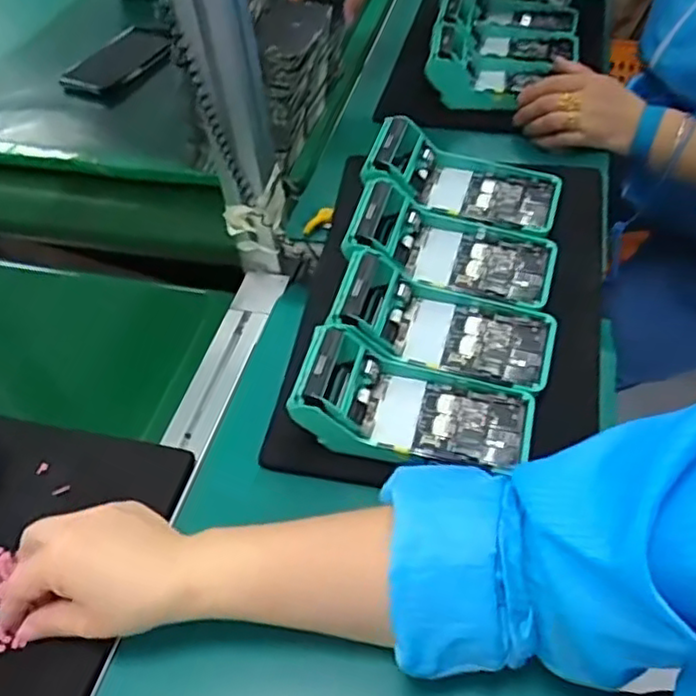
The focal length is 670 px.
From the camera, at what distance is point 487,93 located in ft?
2.358

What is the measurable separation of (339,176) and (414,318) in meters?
0.213

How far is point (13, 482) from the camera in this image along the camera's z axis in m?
0.515

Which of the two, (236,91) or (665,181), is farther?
(665,181)

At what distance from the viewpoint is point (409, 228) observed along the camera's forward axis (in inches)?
22.86

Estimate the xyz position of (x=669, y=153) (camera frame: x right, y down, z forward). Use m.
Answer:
(0.311, -0.188, 0.652)

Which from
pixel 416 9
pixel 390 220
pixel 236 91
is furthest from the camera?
pixel 416 9

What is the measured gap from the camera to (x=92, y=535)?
0.399 m

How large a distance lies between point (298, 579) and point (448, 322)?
0.819ft

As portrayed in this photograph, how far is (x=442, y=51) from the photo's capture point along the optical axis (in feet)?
2.303

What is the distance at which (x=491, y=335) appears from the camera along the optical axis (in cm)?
53.9

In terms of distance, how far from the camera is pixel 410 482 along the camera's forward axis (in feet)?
1.327

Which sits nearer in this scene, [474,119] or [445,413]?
[445,413]

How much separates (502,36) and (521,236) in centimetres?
31.8

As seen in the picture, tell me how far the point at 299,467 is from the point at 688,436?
28.9 cm

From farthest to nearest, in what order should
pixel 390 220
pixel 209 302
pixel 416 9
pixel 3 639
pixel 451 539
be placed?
pixel 416 9, pixel 209 302, pixel 390 220, pixel 3 639, pixel 451 539

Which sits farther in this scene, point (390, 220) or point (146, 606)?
point (390, 220)

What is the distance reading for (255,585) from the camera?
1.272ft

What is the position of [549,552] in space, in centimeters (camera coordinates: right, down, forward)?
(9.9, 10.0, 33.1)

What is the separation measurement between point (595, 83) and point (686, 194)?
14.8 centimetres

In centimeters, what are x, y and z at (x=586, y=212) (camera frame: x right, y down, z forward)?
(20.7, -11.7, 58.5)

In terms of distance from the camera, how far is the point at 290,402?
47.7 centimetres

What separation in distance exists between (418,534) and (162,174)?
0.510 metres
